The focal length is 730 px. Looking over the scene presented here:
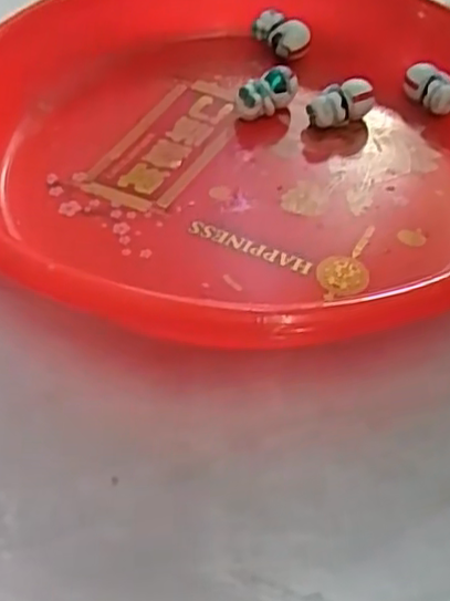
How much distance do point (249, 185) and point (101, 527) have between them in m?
0.125

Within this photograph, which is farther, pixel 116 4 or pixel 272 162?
pixel 116 4

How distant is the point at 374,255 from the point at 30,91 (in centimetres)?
14.0

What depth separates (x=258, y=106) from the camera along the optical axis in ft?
0.881

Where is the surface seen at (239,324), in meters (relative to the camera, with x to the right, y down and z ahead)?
(0.003, 0.006, 0.171)

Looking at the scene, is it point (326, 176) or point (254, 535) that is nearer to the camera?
point (254, 535)

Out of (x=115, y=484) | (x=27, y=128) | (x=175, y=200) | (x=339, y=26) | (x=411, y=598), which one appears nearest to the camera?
(x=411, y=598)

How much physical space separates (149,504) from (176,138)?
0.142 metres

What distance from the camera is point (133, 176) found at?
250 millimetres

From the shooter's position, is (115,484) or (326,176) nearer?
(115,484)

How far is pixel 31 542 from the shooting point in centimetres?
16.5

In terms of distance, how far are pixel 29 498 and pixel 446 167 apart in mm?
177

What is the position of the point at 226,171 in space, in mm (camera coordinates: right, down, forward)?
(1, -43, 251)

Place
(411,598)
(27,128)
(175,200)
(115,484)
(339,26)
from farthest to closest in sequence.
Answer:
(339,26)
(27,128)
(175,200)
(115,484)
(411,598)

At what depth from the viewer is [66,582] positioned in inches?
6.26

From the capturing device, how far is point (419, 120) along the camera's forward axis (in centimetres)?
27.7

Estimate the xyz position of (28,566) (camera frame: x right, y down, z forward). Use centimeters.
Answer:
(-4.4, 5.9, 16.1)

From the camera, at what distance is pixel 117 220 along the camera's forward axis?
0.234 metres

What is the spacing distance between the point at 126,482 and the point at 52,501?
1.8 centimetres

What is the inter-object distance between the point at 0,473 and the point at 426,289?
0.372 ft

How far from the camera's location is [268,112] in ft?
0.892

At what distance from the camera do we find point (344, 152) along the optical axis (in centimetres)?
26.1

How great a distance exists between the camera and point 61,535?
0.167m
